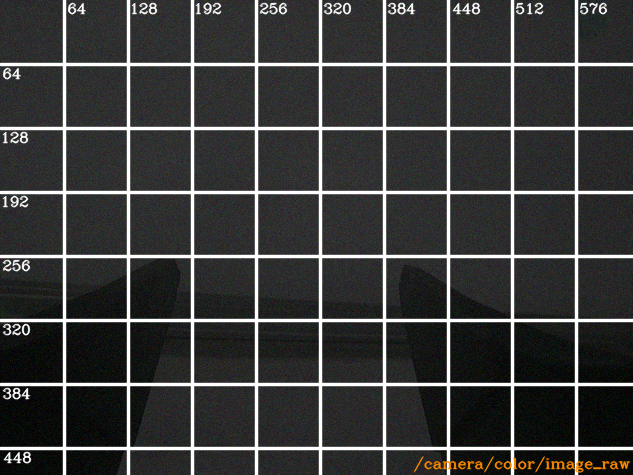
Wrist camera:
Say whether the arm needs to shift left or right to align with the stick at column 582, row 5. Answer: right
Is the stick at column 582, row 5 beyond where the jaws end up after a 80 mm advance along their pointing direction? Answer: Yep.
